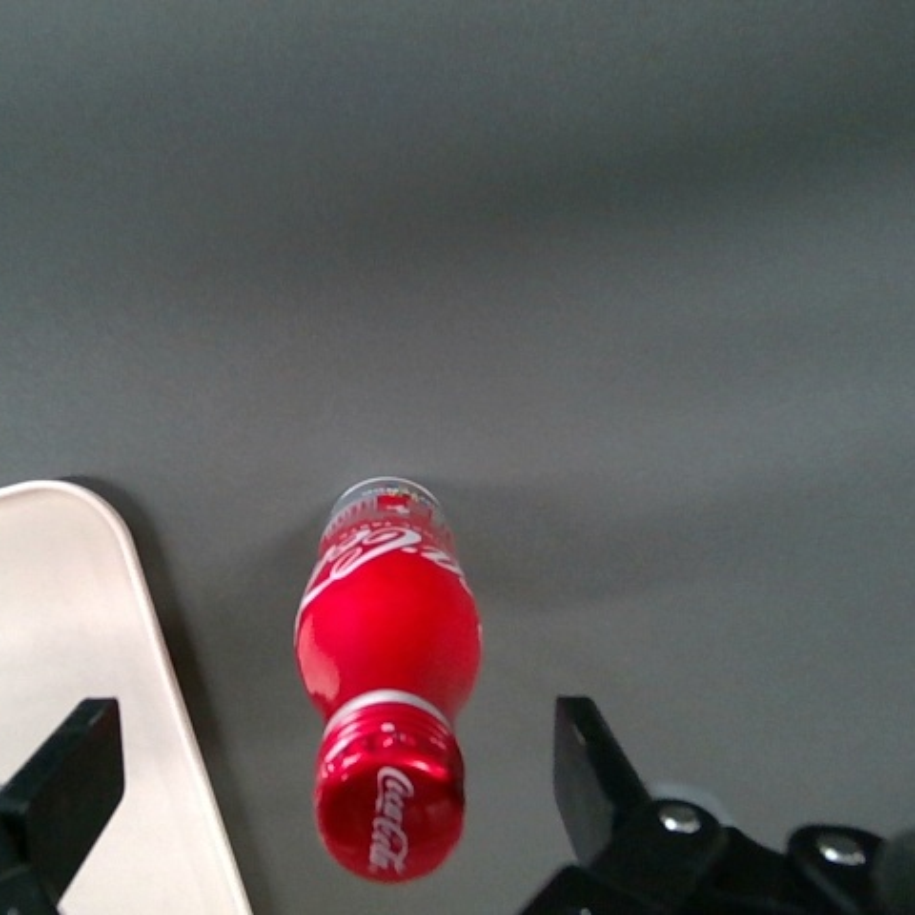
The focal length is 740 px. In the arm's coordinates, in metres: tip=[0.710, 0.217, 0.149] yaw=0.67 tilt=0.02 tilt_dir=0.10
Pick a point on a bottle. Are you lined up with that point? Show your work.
Bottle: at (391, 650)
Spot straight below the gripper: (330, 710)
Offset right in the image: about 0.013 m
Offset up in the image: about 0.009 m
Image right, in the arm's axes = (cos(yaw), sin(yaw)) = (cos(0.67), sin(0.67)) = (0.784, 0.621)
Image up, in the arm's axes = (-sin(yaw), cos(yaw)) = (-0.621, 0.784)
Move = offset right * image right + offset up * image up = 0.013 * (0.784, 0.621) + 0.009 * (-0.621, 0.784) = (0.005, 0.015) m
Target = tip + move = (0.710, 0.217) + (0.005, 0.015) = (0.715, 0.232) m
Length of the move = sqrt(0.005^2 + 0.015^2) = 0.016 m
Lined up (within 0.02 m)? 0.016 < 0.02, so yes
